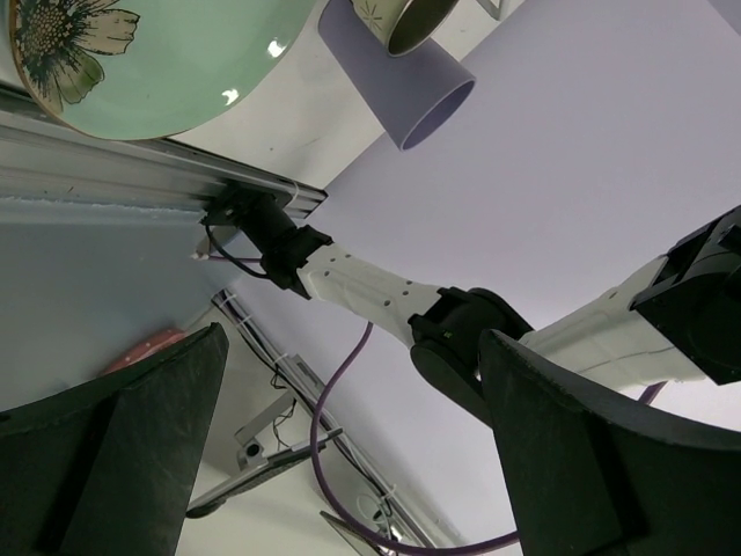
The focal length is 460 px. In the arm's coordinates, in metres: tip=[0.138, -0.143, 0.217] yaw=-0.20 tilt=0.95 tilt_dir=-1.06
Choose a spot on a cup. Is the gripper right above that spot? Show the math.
Cup: at (397, 17)
Spot straight below the gripper: above the picture
Error right in the picture ≈ 0.148 m
Error up in the picture ≈ -0.139 m
Picture right, in the arm's axes = (cos(yaw), sin(yaw)) = (cos(-0.20), sin(-0.20)) = (0.980, -0.199)
Picture up, in the arm's axes = (-sin(yaw), cos(yaw)) = (0.199, 0.980)
Move = error right × picture right + error up × picture up = 0.148 × (0.980, -0.199) + (-0.139) × (0.199, 0.980) = (0.117, -0.166) m
Goal = tip + move = (0.138, -0.143) + (0.117, -0.166) = (0.255, -0.309) m
Length of the move = √(0.117² + (-0.166)²) = 0.203 m
Lined up (within 0.02 m)? 0.203 ≥ 0.02, so no
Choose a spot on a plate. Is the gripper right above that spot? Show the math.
Plate: at (124, 70)
Spot straight below the gripper: above the picture
Error right in the picture ≈ -0.008 m
Error up in the picture ≈ -0.117 m
Picture right, in the arm's axes = (cos(yaw), sin(yaw)) = (cos(-0.20), sin(-0.20)) = (0.980, -0.199)
Picture up, in the arm's axes = (-sin(yaw), cos(yaw)) = (0.199, 0.980)
Move = error right × picture right + error up × picture up = -0.008 × (0.980, -0.199) + (-0.117) × (0.199, 0.980) = (-0.031, -0.113) m
Goal = tip + move = (0.138, -0.143) + (-0.031, -0.113) = (0.107, -0.256) m
Length of the move = √((-0.031)² + (-0.113)²) = 0.117 m
Lined up (within 0.02 m)? 0.117 ≥ 0.02, so no
